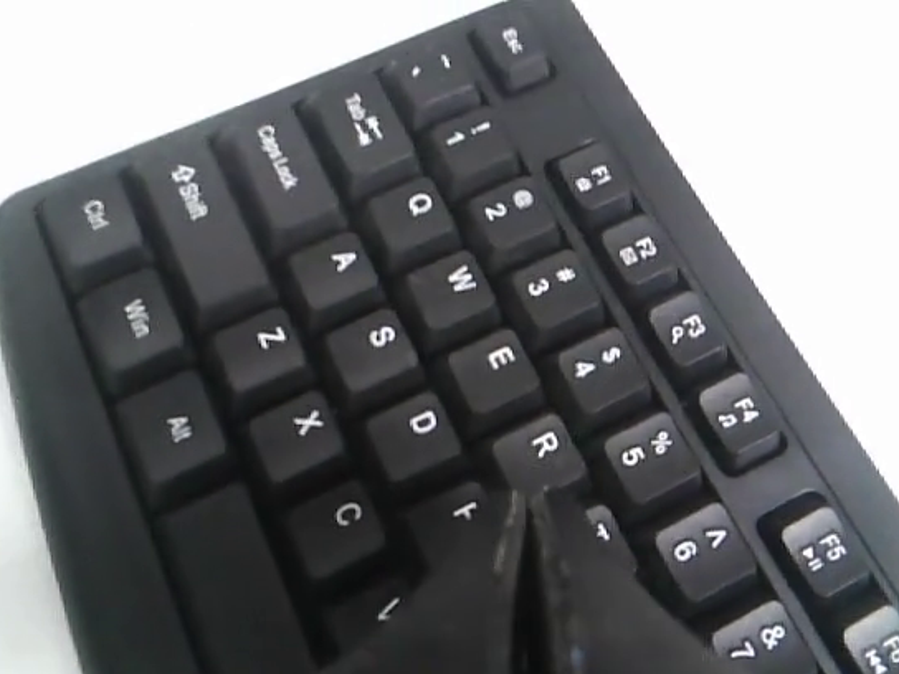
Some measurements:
how far is the keyboard @ (420, 280) in front of gripper along the direction its pointing
A rough figure will do. Tell me briefly.
Answer:
The keyboard @ (420, 280): 55 mm.
In this picture, the keyboard @ (420, 280) is left of the gripper or right? Tell me briefly.
Answer:
Confirmed: left.
Based on the wrist camera, what up or down move of the end effector aligns it with the keyboard @ (420, 280)? A rough figure will do. Tell me briefly.
Answer:
The keyboard @ (420, 280) is 33 mm up.
